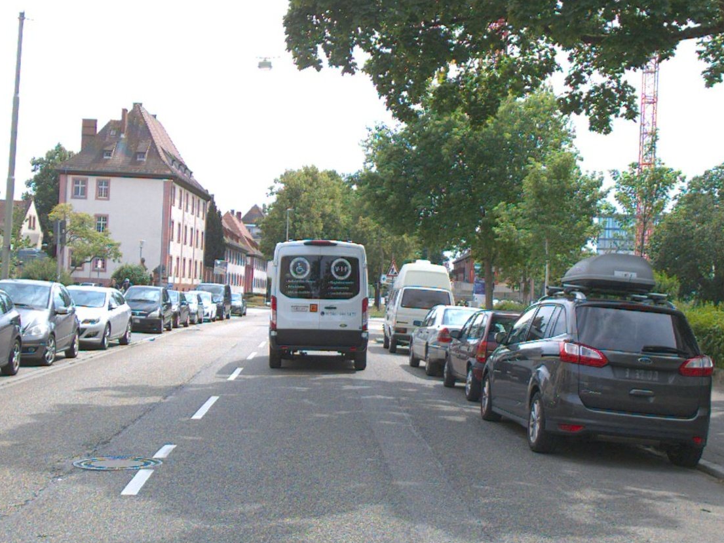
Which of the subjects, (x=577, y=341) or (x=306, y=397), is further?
(x=306, y=397)

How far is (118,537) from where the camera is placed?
6476mm

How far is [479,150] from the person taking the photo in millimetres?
42648

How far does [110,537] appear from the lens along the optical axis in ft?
21.4

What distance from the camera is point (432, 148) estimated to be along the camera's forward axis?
1739 inches

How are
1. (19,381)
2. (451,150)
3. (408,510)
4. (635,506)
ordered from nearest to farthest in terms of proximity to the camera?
(408,510) < (635,506) < (19,381) < (451,150)

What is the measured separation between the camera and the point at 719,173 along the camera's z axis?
217 feet

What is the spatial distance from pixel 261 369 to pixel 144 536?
1441 cm

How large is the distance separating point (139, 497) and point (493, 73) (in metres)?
15.2

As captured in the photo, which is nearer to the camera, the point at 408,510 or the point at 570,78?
the point at 408,510

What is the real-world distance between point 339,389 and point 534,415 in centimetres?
598

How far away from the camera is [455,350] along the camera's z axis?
18717 millimetres

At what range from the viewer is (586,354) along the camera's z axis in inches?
423

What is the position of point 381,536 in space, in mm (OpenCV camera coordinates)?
(123, 1601, 6678)

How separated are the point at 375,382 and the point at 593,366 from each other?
8.02m

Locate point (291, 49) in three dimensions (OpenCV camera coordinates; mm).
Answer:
(-1071, -3207, 16087)

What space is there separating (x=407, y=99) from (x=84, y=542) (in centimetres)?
1562

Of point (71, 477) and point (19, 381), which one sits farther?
point (19, 381)

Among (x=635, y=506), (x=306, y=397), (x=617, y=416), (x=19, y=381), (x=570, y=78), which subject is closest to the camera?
(x=635, y=506)

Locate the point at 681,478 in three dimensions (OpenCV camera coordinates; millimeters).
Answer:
(3064, 1894, 10203)

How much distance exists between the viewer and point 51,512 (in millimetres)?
7165

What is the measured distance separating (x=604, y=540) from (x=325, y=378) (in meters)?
12.5

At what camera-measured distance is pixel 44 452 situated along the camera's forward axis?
9.73m
